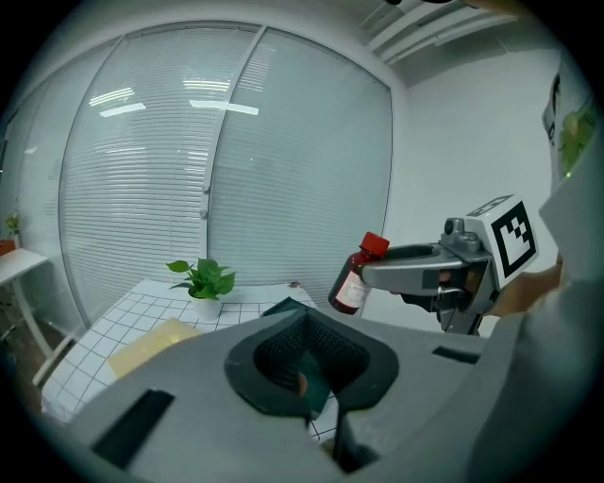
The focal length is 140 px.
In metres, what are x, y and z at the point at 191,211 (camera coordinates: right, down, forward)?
(-0.488, -0.129, 0.521)

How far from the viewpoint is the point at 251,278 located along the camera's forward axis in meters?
0.688

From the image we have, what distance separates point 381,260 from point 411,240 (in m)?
0.865

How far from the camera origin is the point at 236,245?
63.0 cm

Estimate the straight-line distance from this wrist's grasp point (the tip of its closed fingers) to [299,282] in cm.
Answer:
71.0

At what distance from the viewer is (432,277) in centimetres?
9.6

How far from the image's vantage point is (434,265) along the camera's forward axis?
9.7 centimetres

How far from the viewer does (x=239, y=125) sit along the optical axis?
20.27 inches

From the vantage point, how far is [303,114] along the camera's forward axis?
60.4 centimetres

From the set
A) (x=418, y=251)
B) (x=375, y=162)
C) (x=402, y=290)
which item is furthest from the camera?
(x=375, y=162)

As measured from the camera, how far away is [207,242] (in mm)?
569

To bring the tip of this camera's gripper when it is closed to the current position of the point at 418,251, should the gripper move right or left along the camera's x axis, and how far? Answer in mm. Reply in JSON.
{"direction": "right", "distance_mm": 145}

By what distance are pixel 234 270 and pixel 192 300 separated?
306 mm

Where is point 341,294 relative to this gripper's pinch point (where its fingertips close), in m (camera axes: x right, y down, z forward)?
(0.039, 0.013, 0.057)

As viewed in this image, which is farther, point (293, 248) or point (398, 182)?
point (398, 182)

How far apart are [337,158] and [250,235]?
0.629m

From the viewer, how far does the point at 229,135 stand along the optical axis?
0.512m

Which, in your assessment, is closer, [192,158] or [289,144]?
[192,158]

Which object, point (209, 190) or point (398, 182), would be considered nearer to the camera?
point (209, 190)

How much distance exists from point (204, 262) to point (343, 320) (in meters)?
0.433

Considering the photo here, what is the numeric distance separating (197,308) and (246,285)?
1.100ft

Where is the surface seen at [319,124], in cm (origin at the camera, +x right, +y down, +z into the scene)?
(8.8, -64.0, 64.6)

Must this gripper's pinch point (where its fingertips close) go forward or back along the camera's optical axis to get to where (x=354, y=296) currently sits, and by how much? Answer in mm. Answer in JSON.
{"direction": "forward", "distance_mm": 47}

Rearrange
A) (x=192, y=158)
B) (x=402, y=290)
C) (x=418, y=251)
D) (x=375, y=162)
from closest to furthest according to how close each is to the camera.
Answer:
(x=402, y=290)
(x=418, y=251)
(x=192, y=158)
(x=375, y=162)

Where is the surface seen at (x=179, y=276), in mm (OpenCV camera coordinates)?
(-585, 169, 542)

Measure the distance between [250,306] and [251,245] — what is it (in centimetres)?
27.8

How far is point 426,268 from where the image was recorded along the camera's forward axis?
10.0 centimetres
